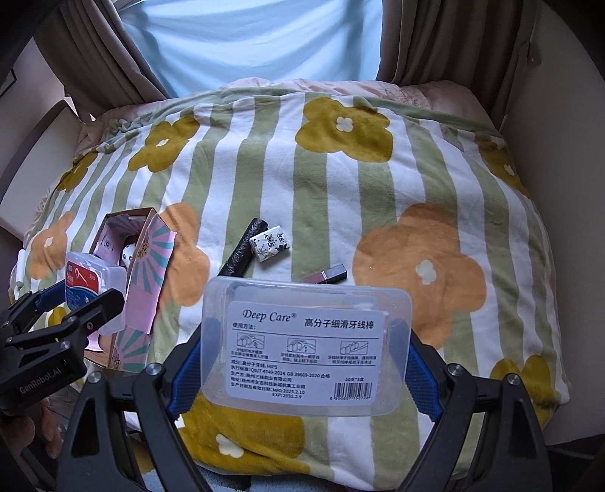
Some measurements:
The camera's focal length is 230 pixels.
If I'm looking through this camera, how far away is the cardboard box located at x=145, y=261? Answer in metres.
0.372m.
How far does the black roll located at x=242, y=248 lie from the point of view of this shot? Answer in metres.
0.430m.
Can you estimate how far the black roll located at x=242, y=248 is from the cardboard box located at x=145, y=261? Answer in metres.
0.198m.
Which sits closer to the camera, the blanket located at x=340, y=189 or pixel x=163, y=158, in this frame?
The blanket located at x=340, y=189.
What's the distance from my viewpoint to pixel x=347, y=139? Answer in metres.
0.505m.
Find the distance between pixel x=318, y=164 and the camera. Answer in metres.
0.469m.
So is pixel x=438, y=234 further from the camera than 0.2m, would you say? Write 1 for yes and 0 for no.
1
